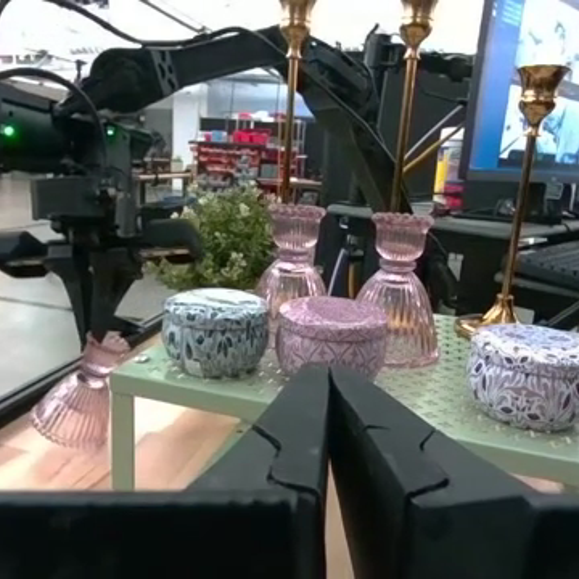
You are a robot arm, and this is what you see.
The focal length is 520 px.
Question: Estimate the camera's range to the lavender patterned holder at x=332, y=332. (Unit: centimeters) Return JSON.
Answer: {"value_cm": 30.1}

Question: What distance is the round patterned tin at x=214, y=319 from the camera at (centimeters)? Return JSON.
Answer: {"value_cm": 31.1}

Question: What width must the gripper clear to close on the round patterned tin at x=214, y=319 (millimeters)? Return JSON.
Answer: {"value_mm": 65}

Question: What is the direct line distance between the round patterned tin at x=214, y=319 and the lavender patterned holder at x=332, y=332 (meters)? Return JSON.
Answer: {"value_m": 0.070}

